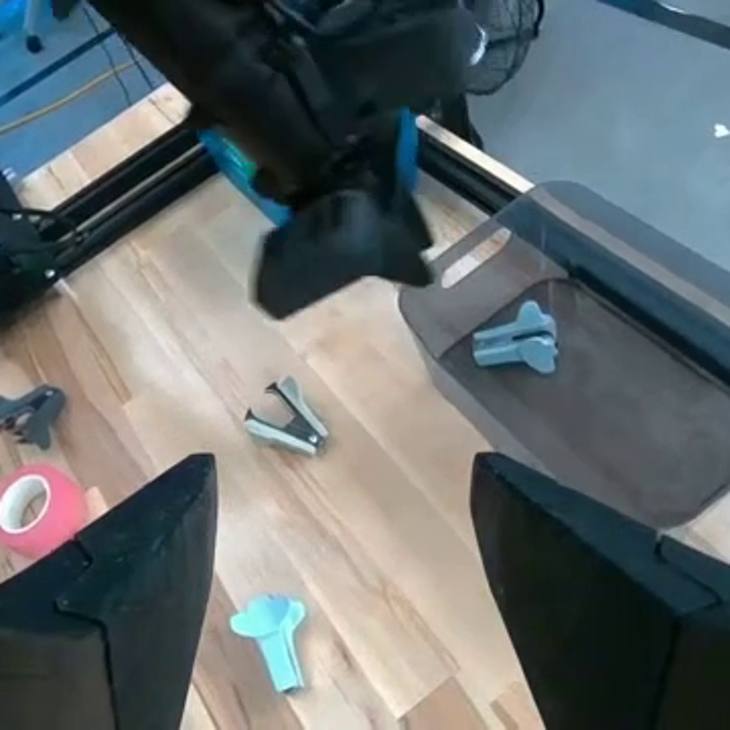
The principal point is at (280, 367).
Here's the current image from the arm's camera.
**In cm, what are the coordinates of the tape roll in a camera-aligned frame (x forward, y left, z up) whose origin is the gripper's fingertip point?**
(37.0, 19.5, -6.6)

